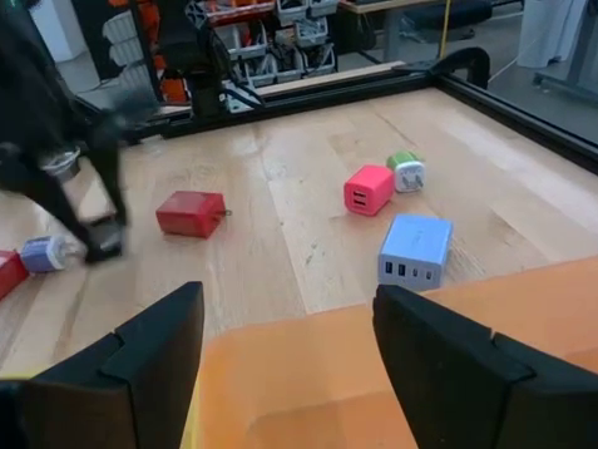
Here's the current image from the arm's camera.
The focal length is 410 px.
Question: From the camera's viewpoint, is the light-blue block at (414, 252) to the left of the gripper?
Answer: nope

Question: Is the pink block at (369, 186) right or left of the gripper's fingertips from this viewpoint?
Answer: right

